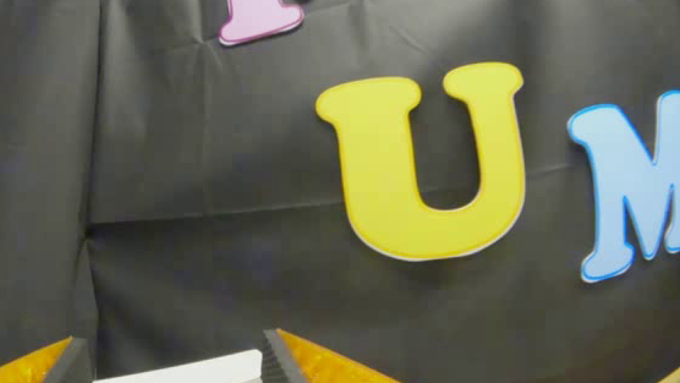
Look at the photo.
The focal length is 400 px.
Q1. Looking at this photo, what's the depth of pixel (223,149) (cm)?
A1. 71.0cm

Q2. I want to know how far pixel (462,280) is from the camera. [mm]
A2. 618mm

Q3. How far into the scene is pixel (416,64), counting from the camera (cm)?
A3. 66.1cm

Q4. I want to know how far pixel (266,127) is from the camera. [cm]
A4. 69.9cm

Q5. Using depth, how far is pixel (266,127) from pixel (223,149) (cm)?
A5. 9.7cm

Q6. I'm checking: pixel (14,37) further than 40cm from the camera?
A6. yep

